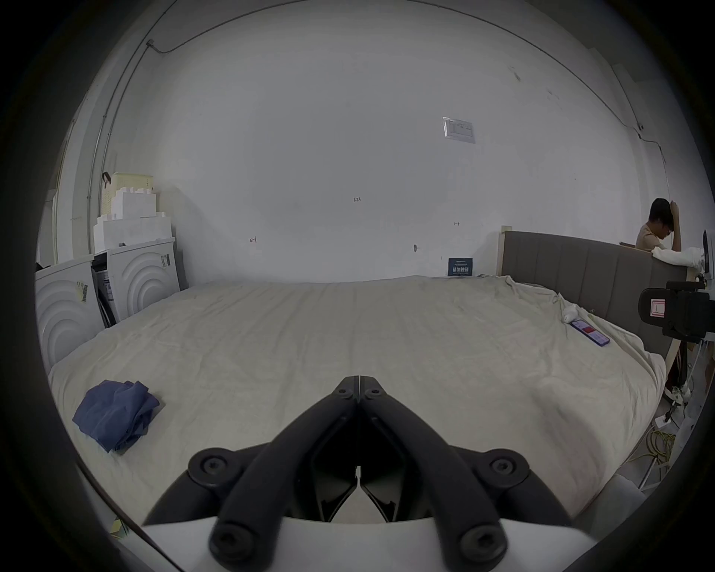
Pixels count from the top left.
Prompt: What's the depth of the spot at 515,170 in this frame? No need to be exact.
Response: ~1.07 meters

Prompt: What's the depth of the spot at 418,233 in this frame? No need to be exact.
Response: ~1.19 meters

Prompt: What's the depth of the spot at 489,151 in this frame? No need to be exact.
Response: ~1.04 meters

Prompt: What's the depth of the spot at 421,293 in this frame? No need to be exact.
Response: ~0.89 meters

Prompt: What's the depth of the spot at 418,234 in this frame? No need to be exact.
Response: ~1.19 meters

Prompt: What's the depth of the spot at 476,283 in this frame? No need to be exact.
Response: ~1.01 meters

